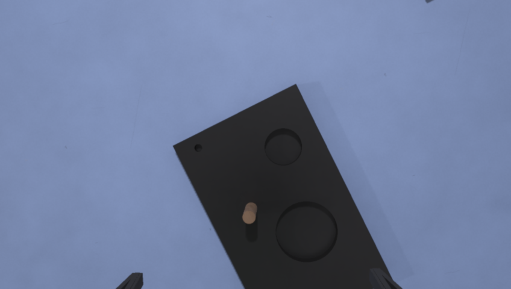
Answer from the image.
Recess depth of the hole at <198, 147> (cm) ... 0.4
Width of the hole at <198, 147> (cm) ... 0.5
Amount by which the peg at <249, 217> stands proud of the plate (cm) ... 2.4
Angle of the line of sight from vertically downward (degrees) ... 4
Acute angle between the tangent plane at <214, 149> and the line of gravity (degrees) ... 90
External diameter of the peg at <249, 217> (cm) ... 0.7
